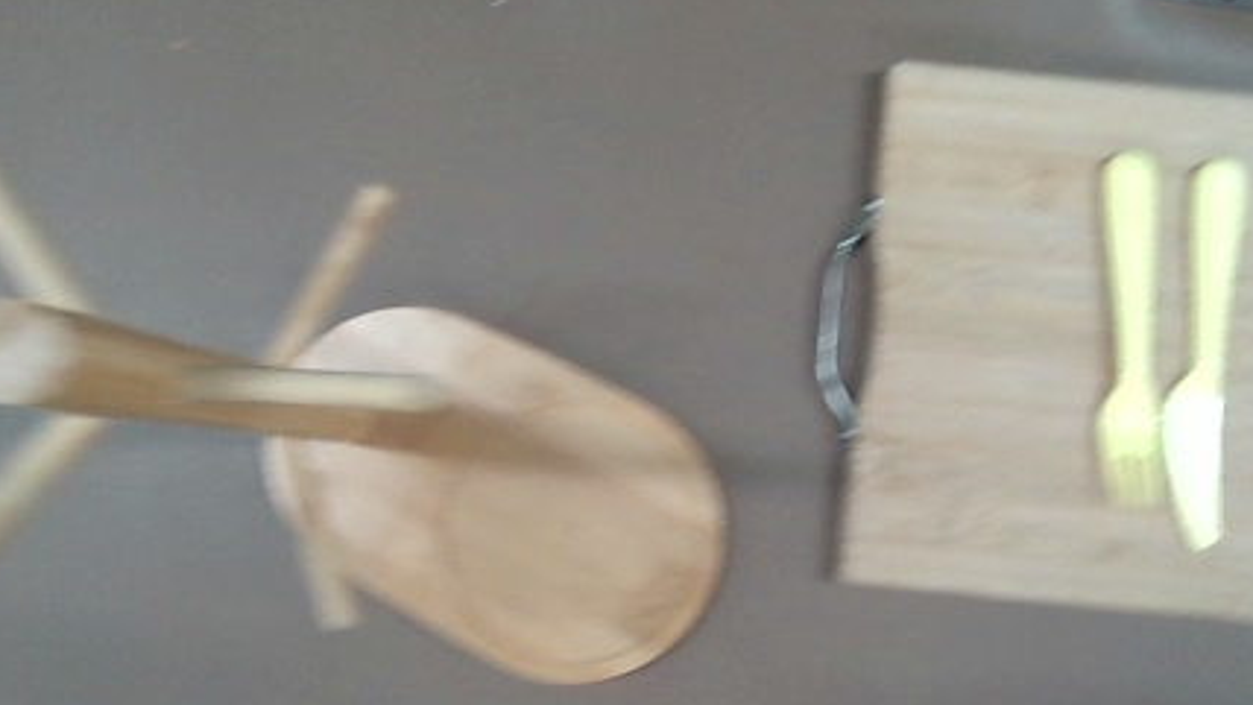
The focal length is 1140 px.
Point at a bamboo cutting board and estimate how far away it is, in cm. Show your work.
Position in the image: (973, 481)
Edges: (1200, 611), (1248, 99)
Size in pixels = sqrt((1248 - 1200)^2 + (611 - 99)^2) = 514 px
Physical size: about 23.4 cm
Distance from the camera = focal length * physical size / size in pixels = 1140 * 23.4 / 514 = 51.9 cm
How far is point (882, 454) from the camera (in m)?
0.514
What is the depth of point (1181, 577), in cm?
51.1
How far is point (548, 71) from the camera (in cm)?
53.6
